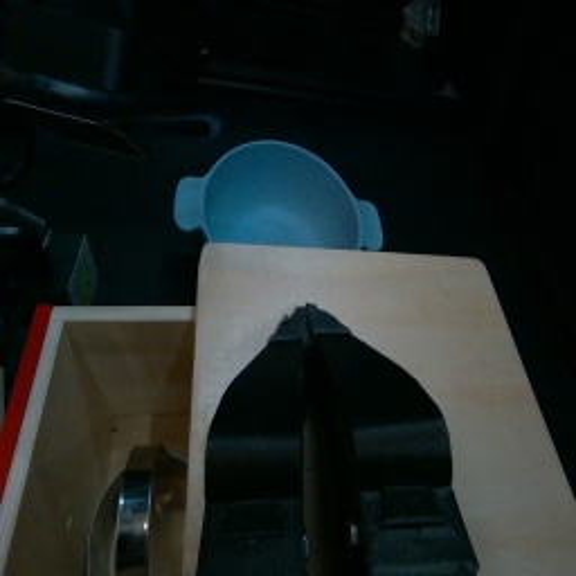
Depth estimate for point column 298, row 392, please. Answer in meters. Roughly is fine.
0.09 m.
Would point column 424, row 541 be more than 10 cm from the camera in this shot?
No.
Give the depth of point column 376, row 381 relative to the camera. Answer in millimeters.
88 mm.
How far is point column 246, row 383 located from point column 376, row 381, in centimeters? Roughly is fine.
3 cm.
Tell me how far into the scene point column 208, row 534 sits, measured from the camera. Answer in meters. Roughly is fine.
0.07 m.
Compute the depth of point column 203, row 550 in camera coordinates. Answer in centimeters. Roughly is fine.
7 cm.
